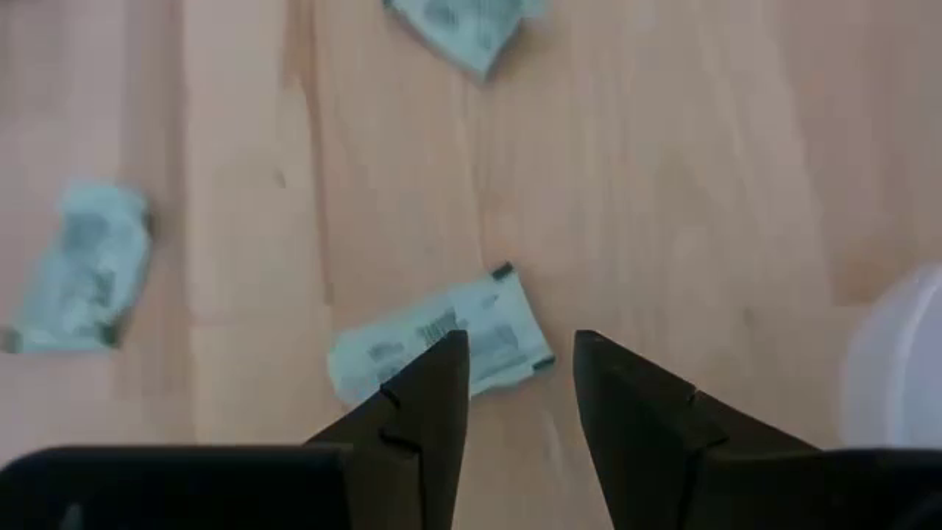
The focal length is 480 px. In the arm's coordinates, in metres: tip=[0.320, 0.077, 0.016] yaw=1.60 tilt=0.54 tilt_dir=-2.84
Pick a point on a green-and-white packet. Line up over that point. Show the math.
Green-and-white packet: at (482, 308)
Spot straight below the gripper: (524, 350)
Offset right in the picture ≈ -0.013 m
Offset up in the picture ≈ 0.012 m
Picture right, in the arm's axes = (cos(yaw), sin(yaw)) = (cos(1.60), sin(1.60)) = (-0.029, 1.000)
Picture up, in the arm's axes = (-sin(yaw), cos(yaw)) = (-1.000, -0.029)
Move = offset right × picture right + offset up × picture up = -0.013 × (-0.029, 1.000) + 0.012 × (-1.000, -0.029) = (-0.012, -0.013) m
Goal = tip + move = (0.320, 0.077) + (-0.012, -0.013) = (0.308, 0.064) m
Distance to move = √((-0.012)² + (-0.013)²) = 0.018 m
Lined up before moving (within 0.02 m)? 0.018 < 0.02, so yes
